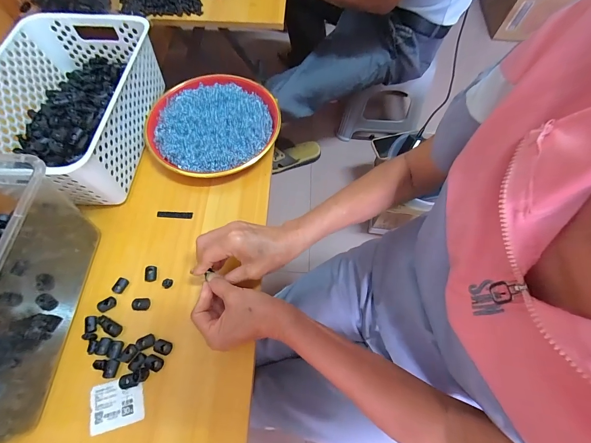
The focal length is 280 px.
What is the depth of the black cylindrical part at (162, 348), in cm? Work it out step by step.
Opposite edges: (154, 343), (171, 350)
Physical size ≈ 2.3 cm
Apparent size = √((171 - 154)² + (350 - 343)²) = 18 px
Distance from the camera = focal length · physical size / apparent size = 280 · 2.3 / 18 = 35.8 cm
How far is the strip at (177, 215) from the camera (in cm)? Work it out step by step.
Opposite edges: (156, 214), (193, 215)
Physical size ≈ 5.5 cm
Apparent size = √((193 - 156)² + (215 - 214)²) = 37 px
Distance from the camera = focal length · physical size / apparent size = 280 · 5.5 / 37 = 41.6 cm
